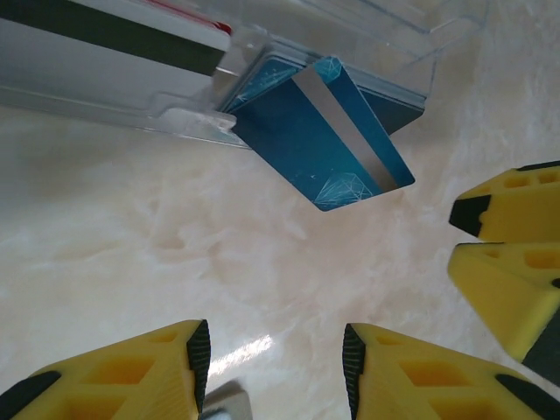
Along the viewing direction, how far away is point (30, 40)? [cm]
about 9.9 centimeters

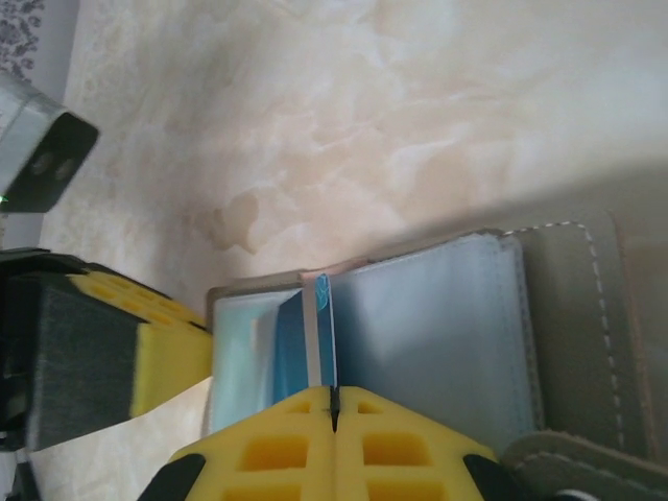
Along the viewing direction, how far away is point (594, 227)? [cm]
about 8.1 centimeters

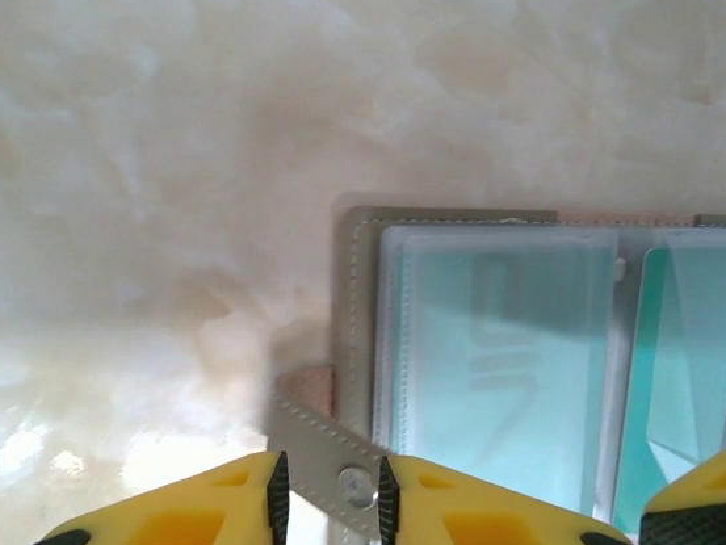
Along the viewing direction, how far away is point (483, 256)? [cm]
about 13.1 centimeters

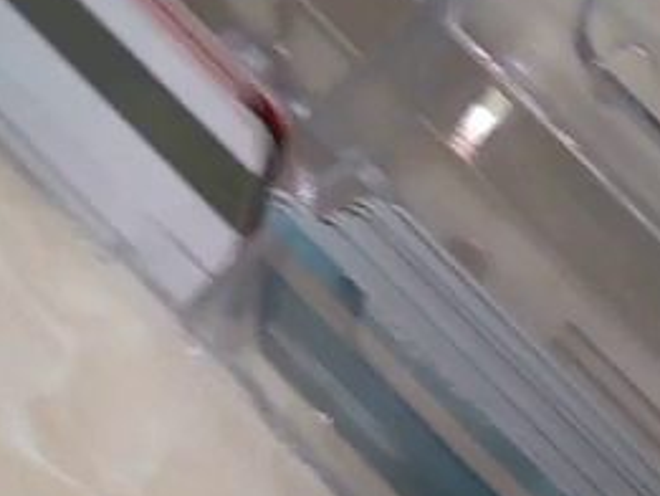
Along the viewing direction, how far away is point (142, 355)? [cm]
about 15.5 centimeters

